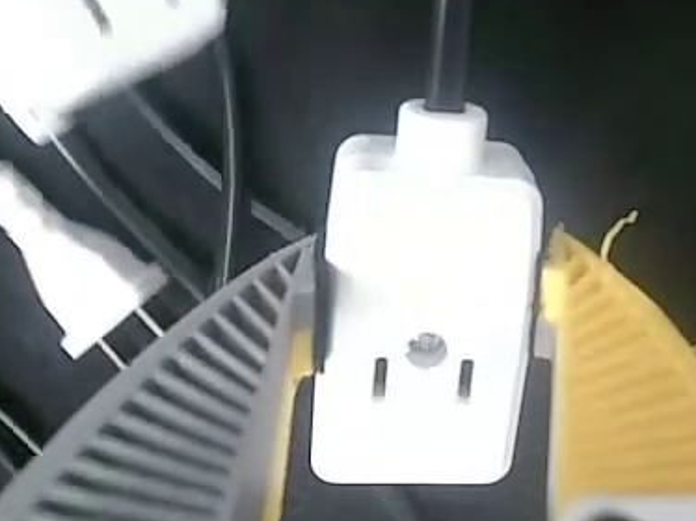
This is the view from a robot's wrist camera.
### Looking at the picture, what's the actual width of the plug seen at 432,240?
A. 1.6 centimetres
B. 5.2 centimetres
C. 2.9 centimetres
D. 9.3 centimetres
C.

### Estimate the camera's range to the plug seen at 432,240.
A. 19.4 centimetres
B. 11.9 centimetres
B.

